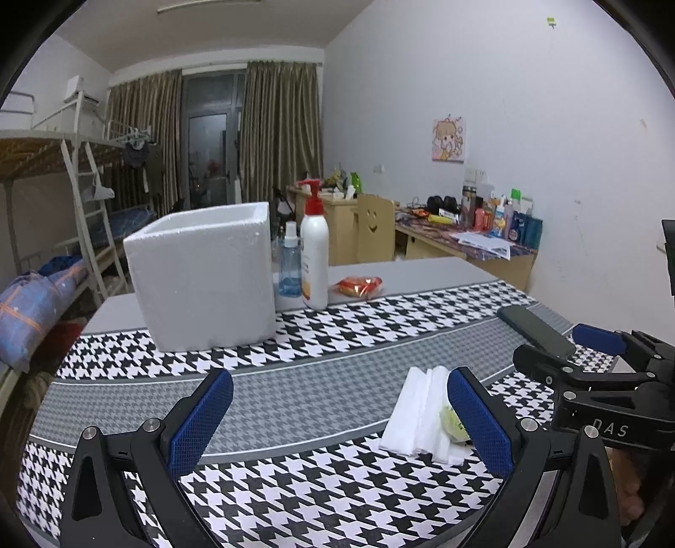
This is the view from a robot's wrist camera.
Operator: In this picture, how far from the camera is pixel (521, 218)?
Robot: Approximately 0.970 meters.
Operator: What's the depth of the small blue bottle located at (290, 263) in this frame?
Robot: Looks like 0.430 meters.
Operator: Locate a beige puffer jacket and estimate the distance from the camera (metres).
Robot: No beige puffer jacket in view, so I can't say.
Operator: Does this frame include the tissues?
Robot: yes
Operator: How far off is pixel (377, 194) from whoever took this picture?
Robot: Roughly 2.284 meters.
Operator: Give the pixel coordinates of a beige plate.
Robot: I don't see any beige plate in this image.
